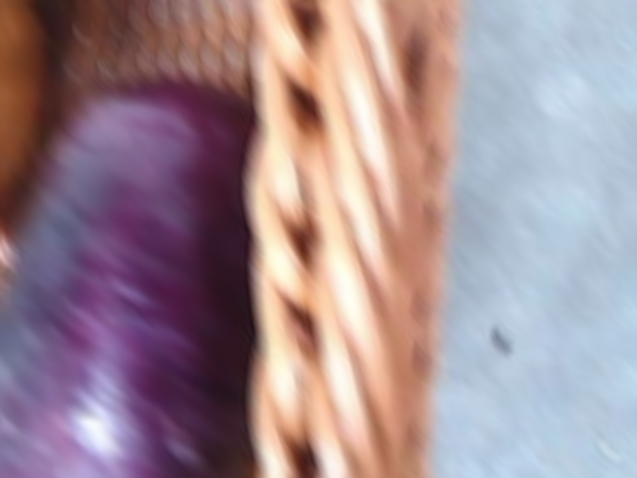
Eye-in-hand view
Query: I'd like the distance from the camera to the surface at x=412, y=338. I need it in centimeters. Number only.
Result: 10.6
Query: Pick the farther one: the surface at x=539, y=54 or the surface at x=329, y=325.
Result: surface at x=539, y=54
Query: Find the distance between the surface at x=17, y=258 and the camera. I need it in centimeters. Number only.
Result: 15.1
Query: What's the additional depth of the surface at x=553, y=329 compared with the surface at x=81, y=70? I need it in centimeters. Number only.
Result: 3.3
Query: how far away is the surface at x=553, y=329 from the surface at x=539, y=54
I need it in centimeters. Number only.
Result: 6.6
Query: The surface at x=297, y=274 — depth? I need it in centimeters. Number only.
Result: 10.1
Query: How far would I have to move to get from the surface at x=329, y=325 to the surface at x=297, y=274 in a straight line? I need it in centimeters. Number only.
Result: 0.6
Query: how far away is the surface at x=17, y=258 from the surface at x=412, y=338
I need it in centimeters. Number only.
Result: 7.0
